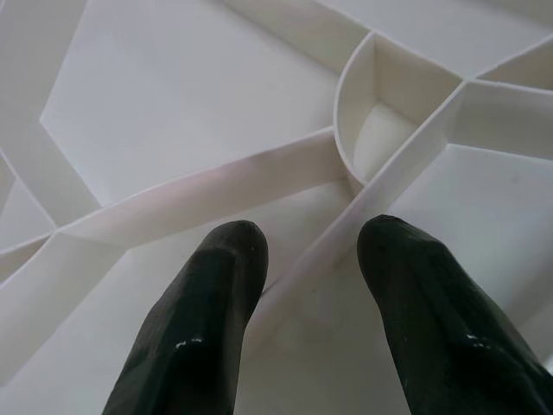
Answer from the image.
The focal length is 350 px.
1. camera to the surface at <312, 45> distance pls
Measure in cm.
14.3
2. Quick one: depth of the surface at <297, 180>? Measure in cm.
12.0
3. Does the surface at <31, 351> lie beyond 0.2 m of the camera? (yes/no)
No.
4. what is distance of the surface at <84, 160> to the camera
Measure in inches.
6.8
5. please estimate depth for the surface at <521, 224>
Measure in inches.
3.9
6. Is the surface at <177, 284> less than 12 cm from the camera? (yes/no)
Yes.
